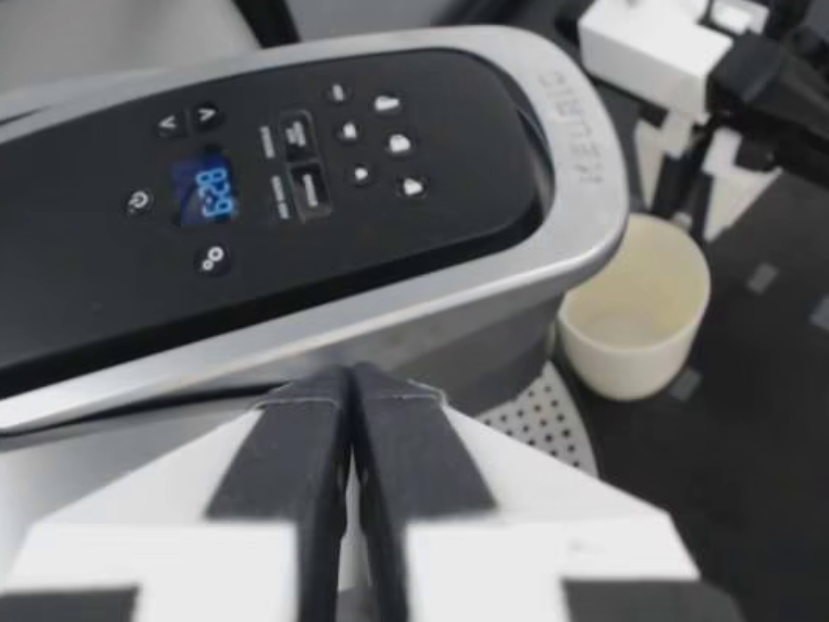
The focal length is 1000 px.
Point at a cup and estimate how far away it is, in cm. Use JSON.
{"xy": [630, 321], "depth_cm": 55.5}
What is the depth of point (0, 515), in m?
0.259
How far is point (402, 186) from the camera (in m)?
0.282
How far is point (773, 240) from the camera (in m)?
0.571
